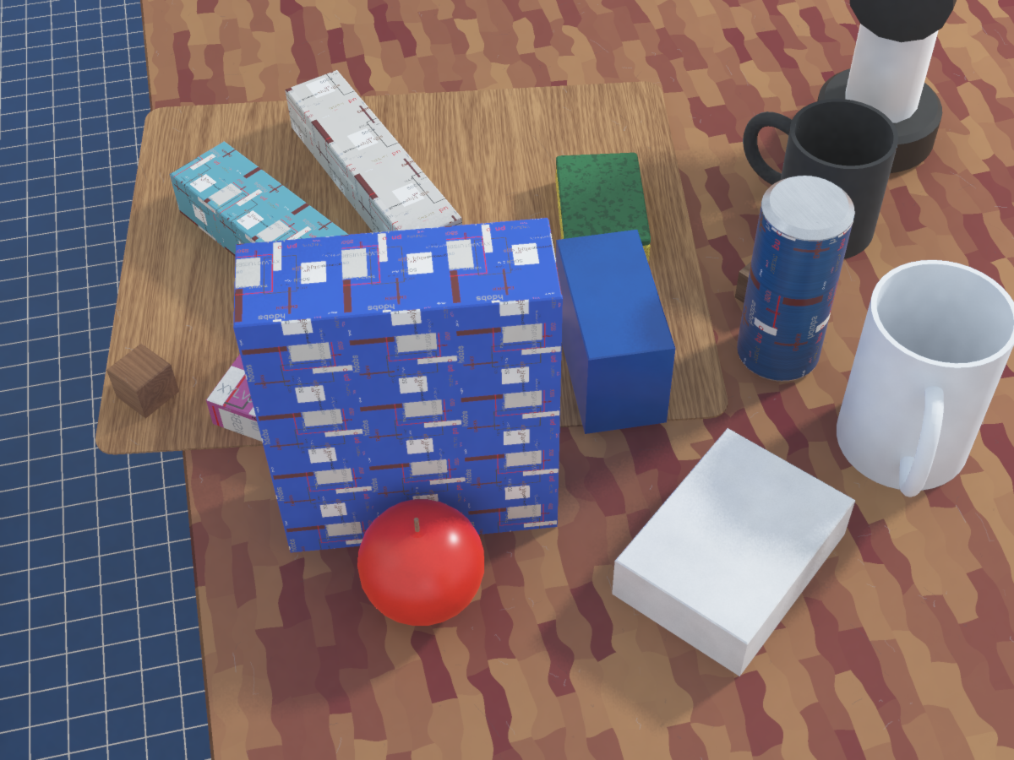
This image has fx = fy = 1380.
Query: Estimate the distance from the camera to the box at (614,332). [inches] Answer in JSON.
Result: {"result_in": 32.0}
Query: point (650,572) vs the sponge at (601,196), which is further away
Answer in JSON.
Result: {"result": "sponge at (601,196)"}
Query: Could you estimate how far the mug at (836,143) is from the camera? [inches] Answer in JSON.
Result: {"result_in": 37.6}
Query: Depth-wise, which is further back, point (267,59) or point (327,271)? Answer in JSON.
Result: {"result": "point (267,59)"}
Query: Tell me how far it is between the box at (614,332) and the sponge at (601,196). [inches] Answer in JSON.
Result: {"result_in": 6.8}
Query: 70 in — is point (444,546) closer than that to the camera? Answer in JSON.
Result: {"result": true}
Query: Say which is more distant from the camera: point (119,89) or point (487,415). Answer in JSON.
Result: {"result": "point (119,89)"}
